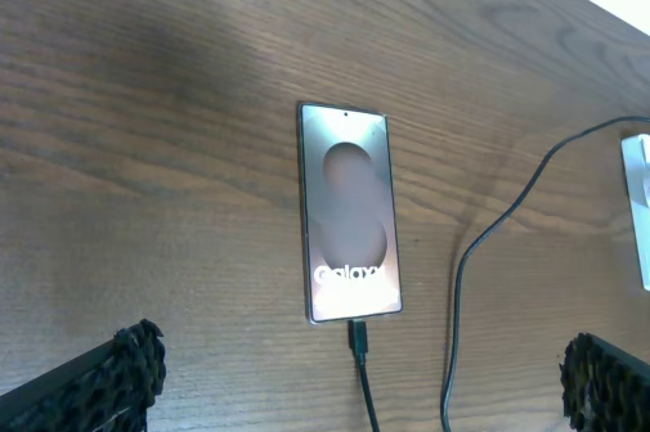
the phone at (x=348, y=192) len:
6.4 inches
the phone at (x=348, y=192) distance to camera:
12.8 inches
